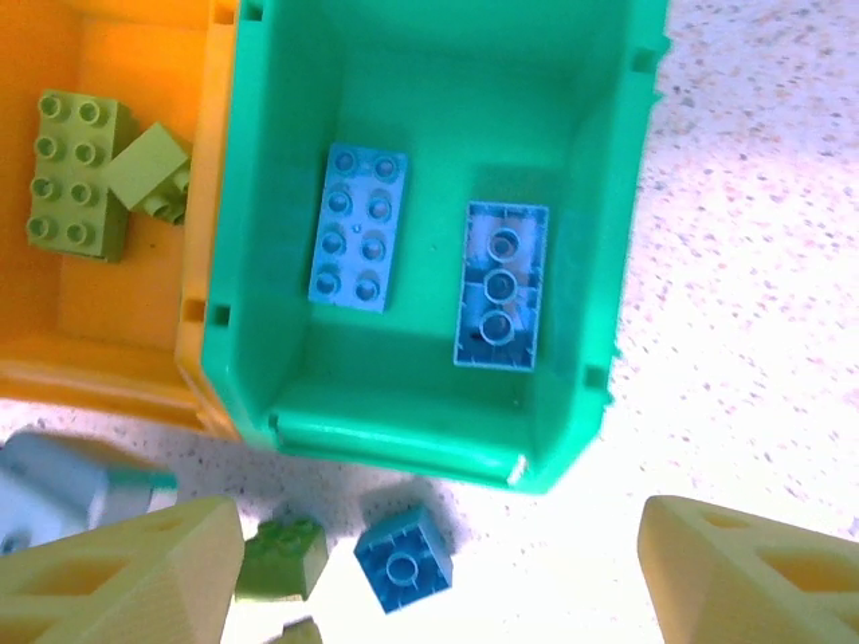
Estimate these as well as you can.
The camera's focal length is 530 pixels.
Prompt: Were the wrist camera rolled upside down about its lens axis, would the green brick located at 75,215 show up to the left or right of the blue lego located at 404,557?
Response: Right.

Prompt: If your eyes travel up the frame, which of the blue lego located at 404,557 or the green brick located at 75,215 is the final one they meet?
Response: The green brick.

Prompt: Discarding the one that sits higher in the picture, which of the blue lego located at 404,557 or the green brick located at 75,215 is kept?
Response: The blue lego.

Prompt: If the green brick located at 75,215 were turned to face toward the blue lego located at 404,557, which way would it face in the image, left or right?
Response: Right.

